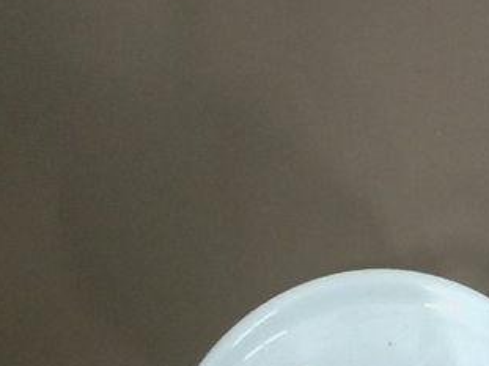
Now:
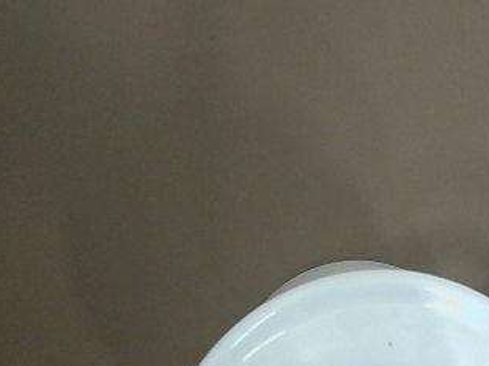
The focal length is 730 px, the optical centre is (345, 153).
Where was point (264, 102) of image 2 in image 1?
[287, 125]
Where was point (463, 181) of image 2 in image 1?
[469, 197]
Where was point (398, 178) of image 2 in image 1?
[410, 194]
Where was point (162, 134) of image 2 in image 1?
[193, 154]
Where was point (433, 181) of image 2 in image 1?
[441, 197]
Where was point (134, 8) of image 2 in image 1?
[169, 40]
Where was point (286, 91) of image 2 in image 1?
[307, 115]
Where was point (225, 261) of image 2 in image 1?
[250, 271]
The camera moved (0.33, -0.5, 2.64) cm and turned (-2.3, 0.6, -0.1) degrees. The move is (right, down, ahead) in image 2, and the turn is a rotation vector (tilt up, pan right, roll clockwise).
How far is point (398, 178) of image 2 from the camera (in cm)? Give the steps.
Match in image 1: (410, 194)
Lens distortion: small
Without the rotation = (410, 194) rotated by (2.3, -0.6, 0.1) degrees = (402, 165)
Disparity in y = 165 - 178 = -13 px
Pixels from centre = 165 - 153 = 12 px
Depth = (focal length * move down - pixels from centre * move ahead) / disparity = (730 * (-0.5) - 12 * 2.64) / (-13) = (-365 - 31.68) / (-13) = -396.68 / (-13) = 30.5 cm
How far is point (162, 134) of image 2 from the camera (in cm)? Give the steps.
Match in image 1: (193, 154)
Lens distortion: small
Without the rotation = (193, 154) rotated by (2.3, -0.6, 0.1) degrees = (185, 124)
Disparity in x = 185 - 162 = 23 px
Pixels from centre = 185 - 345 = -160 px
Depth = (focal length * move right - pixels from centre * move ahead) / disparity = (730 * 0.33 - (-160) * 2.64) / 23 = (240.9 - (-422.4)) / 23 = 663.3 / 23 = 28.8 cm
